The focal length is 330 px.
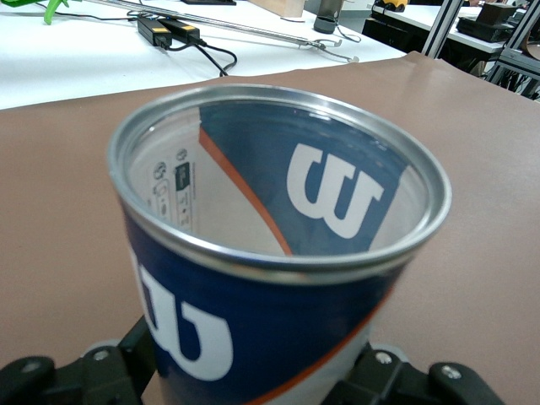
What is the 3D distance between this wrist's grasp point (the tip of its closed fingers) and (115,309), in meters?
0.150

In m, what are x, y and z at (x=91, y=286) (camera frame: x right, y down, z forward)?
(-0.150, 0.067, 0.269)

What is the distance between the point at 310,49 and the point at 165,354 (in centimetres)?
92.4

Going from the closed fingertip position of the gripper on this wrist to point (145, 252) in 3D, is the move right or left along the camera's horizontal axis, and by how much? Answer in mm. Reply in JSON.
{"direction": "left", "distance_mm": 21}

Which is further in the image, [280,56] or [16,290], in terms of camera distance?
[280,56]

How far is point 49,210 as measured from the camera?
321 mm

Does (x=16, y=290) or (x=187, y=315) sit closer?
(x=187, y=315)

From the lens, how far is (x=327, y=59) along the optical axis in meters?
0.843

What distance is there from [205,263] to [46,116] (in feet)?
1.595

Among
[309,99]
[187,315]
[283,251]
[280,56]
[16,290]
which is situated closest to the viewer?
[187,315]

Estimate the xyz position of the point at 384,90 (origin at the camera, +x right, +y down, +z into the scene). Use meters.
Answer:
(0.247, -0.255, 0.719)

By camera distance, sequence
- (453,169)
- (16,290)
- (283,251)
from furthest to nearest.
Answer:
(453,169)
(16,290)
(283,251)

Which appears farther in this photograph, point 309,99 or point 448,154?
point 448,154

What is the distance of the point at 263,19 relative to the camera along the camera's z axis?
1079 mm

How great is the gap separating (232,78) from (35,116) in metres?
0.339

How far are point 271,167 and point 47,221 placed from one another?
27.3cm

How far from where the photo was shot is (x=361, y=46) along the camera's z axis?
3.280ft

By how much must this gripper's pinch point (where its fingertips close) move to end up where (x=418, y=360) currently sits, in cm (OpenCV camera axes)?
(13.0, 6.5, 10.3)

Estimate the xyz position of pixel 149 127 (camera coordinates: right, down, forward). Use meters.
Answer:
(-0.042, -0.027, 0.112)

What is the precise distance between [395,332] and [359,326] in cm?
22.2

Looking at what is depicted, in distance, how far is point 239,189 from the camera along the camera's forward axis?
0.150 metres

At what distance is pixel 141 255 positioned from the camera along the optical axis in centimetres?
8.3

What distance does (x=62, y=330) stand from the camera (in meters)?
0.240

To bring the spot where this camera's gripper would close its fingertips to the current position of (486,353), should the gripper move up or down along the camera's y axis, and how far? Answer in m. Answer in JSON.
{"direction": "down", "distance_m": 0.065}

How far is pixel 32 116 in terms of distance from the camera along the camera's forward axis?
431mm

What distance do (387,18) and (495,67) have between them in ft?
1.956

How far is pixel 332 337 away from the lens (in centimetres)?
8.7
